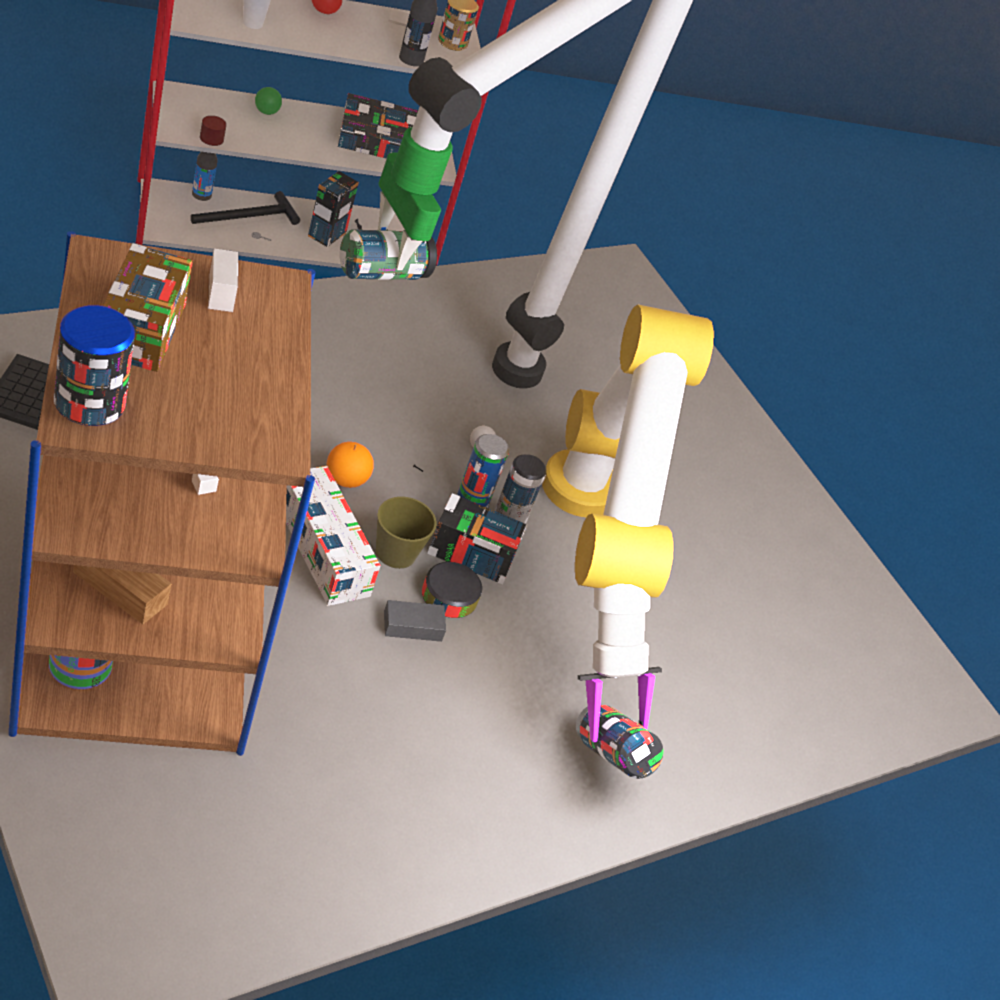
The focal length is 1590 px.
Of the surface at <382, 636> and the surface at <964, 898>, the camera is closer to the surface at <382, 636>.
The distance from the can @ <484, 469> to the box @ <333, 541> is 1 foot.
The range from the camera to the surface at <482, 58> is 7 feet.
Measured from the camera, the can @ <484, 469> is 8 feet away.
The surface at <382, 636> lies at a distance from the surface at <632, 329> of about 2 feet.
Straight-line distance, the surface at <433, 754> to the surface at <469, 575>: 1 foot.
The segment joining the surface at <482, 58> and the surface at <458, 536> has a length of 2 feet.
